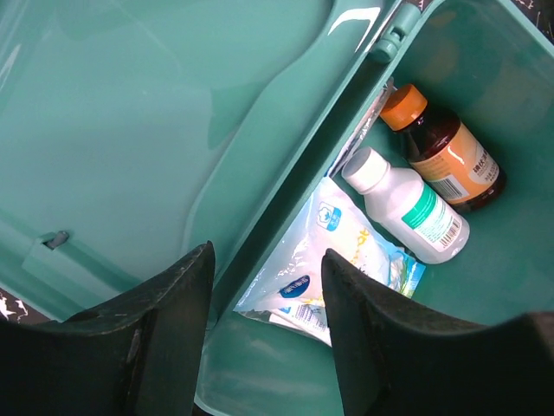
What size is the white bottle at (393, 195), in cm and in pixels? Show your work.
Physical size ≈ 10.4 cm
Edge pixels: (350, 159), (459, 250)
Size in pixels = sqrt((459 - 350)^2 + (250 - 159)^2) = 142 px
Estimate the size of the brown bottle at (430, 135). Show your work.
Physical size ≈ 10.5 cm
Edge pixels: (394, 92), (487, 203)
Size in pixels = sqrt((487 - 394)^2 + (203 - 92)^2) = 145 px
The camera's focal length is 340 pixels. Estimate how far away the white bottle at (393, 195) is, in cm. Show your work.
Distance from the camera = focal length * physical size / size in pixels = 340 * 10.4 / 142 = 24.9 cm
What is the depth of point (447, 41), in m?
0.164
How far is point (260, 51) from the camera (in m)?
0.150
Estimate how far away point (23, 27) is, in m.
0.150
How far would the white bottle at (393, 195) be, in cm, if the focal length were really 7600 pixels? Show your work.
Distance from the camera = focal length * physical size / size in pixels = 7600 * 10.4 / 142 = 556.6 cm
